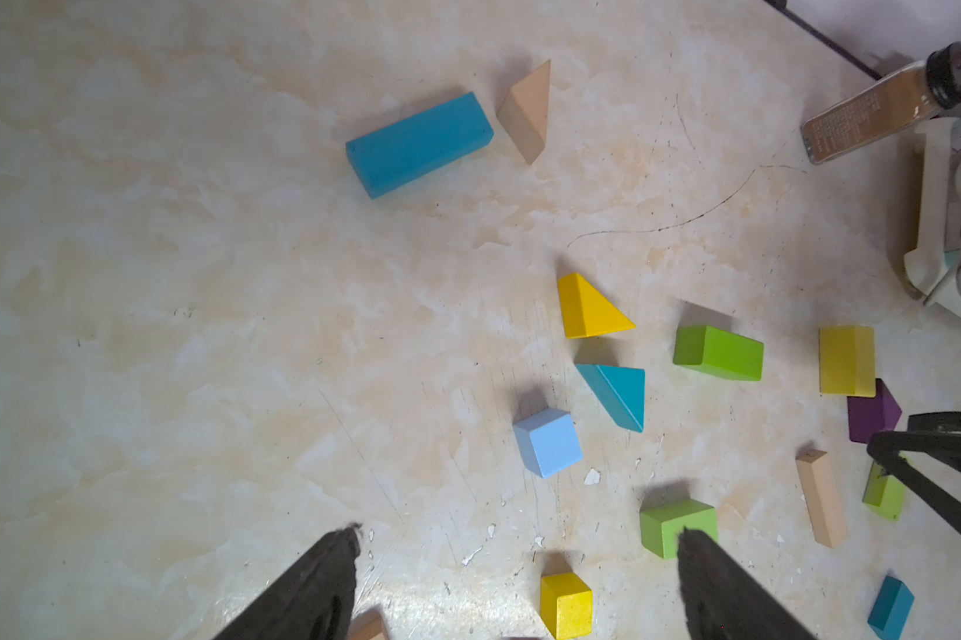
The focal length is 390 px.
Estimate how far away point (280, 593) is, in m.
0.07
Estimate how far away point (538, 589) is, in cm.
26.3
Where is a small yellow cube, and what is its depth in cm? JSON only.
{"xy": [565, 594], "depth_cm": 24.5}
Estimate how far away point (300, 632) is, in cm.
7.6
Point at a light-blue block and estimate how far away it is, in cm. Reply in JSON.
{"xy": [421, 143], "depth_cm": 24.2}
